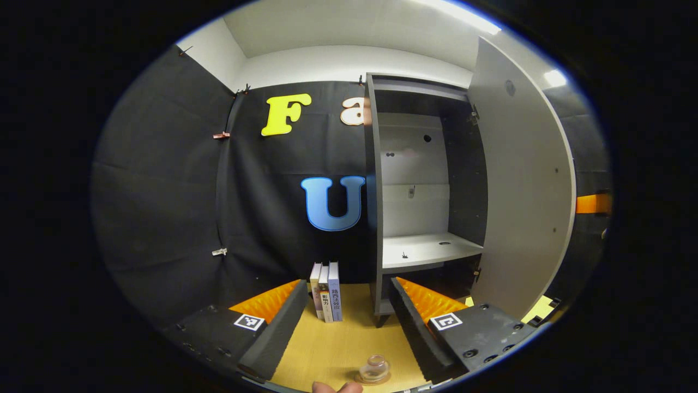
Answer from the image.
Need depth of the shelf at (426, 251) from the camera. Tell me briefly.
Somewhere near 484 mm.
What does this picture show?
A fisheye view from a gripper shows an open grey cabinet beside a black cloth backdrop with colourful letters, above a wooden surface with some books and a small clear object.
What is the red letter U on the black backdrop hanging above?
The letter U is blue, not red; it's above the books.
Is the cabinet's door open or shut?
The cabinet's door is open.
